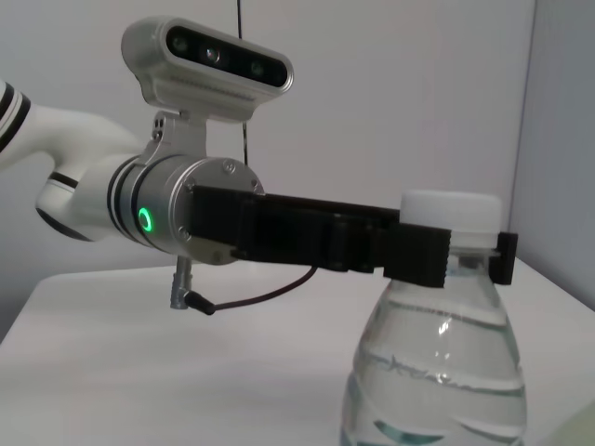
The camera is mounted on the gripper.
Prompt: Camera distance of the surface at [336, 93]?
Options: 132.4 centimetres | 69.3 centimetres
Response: 69.3 centimetres

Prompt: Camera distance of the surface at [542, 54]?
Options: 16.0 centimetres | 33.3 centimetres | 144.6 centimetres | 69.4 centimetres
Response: 69.4 centimetres

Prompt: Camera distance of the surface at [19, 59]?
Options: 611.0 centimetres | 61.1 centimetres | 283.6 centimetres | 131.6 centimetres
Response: 61.1 centimetres

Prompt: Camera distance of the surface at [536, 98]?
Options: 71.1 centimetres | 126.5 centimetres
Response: 71.1 centimetres

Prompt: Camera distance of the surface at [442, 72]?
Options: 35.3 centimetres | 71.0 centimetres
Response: 71.0 centimetres

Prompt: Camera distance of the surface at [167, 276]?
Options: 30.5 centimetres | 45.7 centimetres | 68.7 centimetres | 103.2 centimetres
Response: 68.7 centimetres

